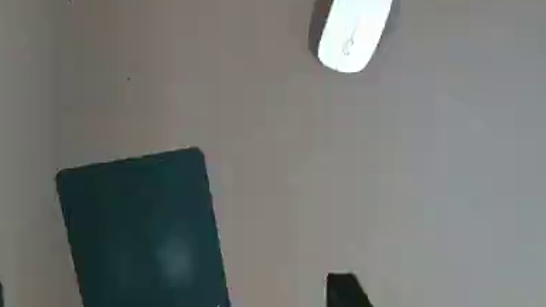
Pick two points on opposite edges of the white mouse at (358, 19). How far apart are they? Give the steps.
Physical size ≈ 5.8 cm
Edge pixels: (330, 9), (384, 28)
Apparent size = √((384 - 330)² + (28 - 9)²) = 57 px
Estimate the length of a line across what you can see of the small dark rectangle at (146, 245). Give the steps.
Physical size ≈ 16.3 cm
Edge pixels: (74, 258), (217, 234)
Apparent size = √((217 - 74)² + (258 - 234)²) = 145 px
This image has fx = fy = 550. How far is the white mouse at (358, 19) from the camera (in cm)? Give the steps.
Depth = focal length × physical size / apparent size = 550 × 5.8 / 57 = 56.0 cm
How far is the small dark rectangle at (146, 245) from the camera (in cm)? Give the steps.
Depth = focal length × physical size / apparent size = 550 × 16.3 / 145 = 61.8 cm
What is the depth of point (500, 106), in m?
0.589
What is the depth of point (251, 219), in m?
0.605
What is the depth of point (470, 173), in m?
0.599
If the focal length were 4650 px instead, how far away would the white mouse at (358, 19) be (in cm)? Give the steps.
Depth = focal length × physical size / apparent size = 4650 × 5.8 / 57 = 473.2 cm
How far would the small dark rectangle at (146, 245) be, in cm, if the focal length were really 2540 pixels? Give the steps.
Depth = focal length × physical size / apparent size = 2540 × 16.3 / 145 = 285.5 cm
